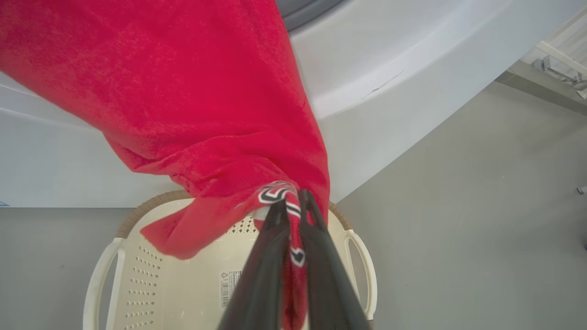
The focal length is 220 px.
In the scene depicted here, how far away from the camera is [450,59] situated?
184 millimetres

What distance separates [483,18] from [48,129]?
0.38 meters

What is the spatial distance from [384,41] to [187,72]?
0.16 metres

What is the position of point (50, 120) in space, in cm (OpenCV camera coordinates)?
(-22.4, -5.1, 19.4)

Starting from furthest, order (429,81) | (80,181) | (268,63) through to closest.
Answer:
1. (80,181)
2. (429,81)
3. (268,63)

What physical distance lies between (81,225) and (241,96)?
1.229 feet

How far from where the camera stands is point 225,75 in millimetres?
161

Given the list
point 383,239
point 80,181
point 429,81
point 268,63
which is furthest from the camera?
point 383,239

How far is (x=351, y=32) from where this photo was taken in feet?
0.57

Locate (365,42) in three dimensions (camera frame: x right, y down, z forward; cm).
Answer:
(5.9, -10.9, 18.0)

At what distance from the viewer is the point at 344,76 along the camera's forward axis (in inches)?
8.00

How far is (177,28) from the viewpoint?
146 mm

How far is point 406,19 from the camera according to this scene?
0.17 m

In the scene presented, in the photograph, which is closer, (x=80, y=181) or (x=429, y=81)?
(x=429, y=81)

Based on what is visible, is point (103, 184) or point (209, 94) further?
point (103, 184)

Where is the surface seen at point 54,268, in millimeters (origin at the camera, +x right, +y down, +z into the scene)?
(-351, 136, 309)

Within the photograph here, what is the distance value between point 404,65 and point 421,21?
0.03 meters

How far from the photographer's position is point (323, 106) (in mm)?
223

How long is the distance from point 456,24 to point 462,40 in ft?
0.05

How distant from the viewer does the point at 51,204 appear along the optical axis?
332 millimetres

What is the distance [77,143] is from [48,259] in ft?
0.74

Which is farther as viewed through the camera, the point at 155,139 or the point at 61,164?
the point at 61,164

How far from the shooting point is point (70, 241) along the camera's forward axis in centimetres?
33.0
